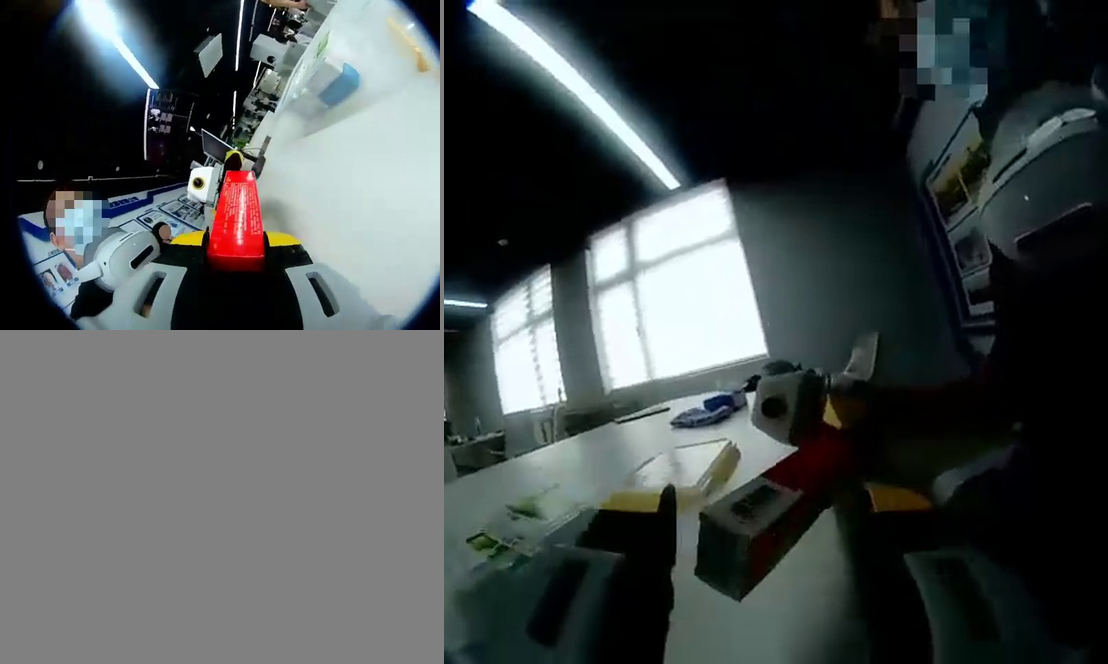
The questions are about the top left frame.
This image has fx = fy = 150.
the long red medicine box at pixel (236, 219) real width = 4 cm
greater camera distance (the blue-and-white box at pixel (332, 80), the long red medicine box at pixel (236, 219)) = the blue-and-white box
